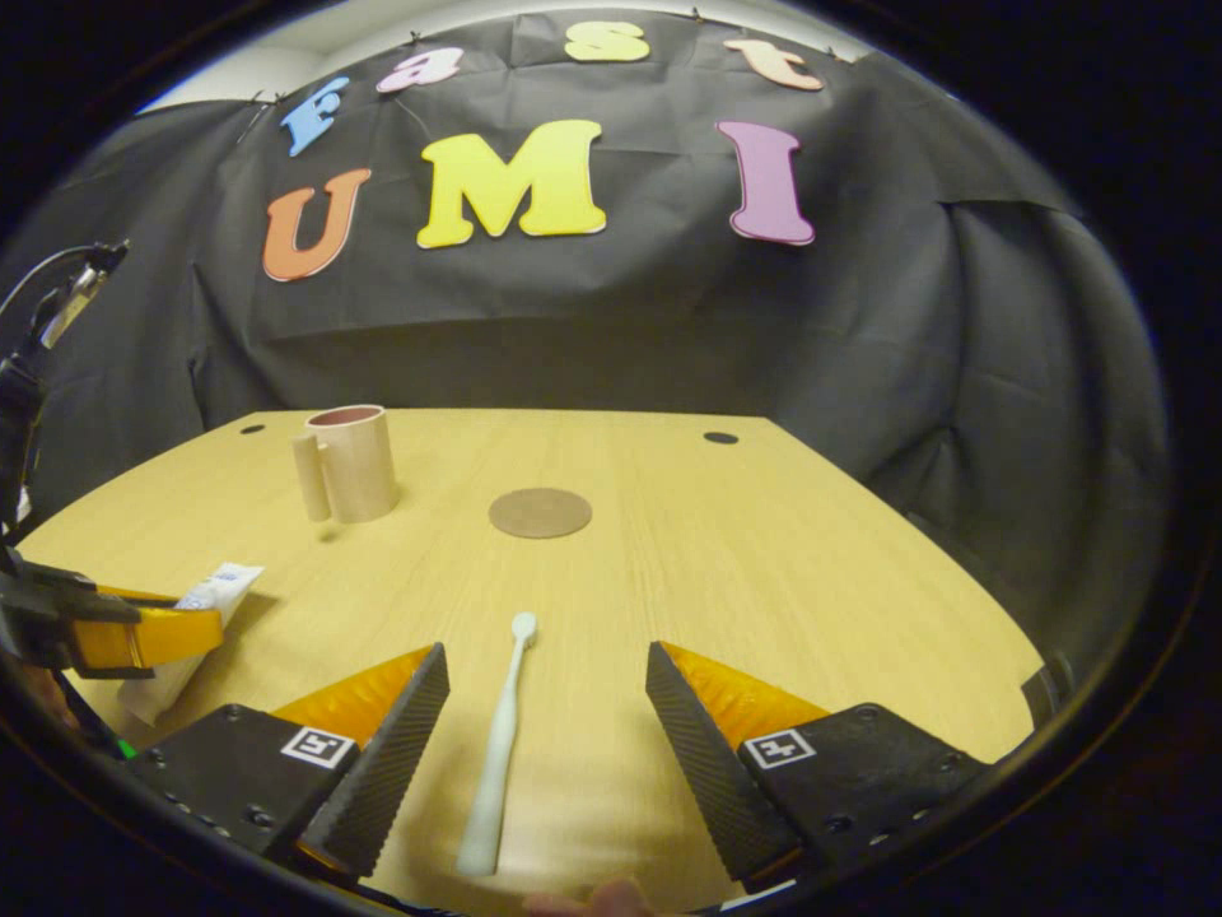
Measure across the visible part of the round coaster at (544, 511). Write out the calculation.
True span ≈ 9.4 cm
Opposite edges: (489, 513), (591, 513)
Apparent span = 591 - 489 = 102 px
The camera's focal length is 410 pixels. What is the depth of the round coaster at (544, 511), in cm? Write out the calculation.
Distance = focal length · true span / apparent span = 410 · 9.4 / 102 = 37.8 cm
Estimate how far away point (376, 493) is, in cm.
35.3
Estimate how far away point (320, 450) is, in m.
0.307
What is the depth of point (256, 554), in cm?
28.4
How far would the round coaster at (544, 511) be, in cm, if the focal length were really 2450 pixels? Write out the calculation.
Distance = focal length · true span / apparent span = 2450 · 9.4 / 102 = 225.8 cm
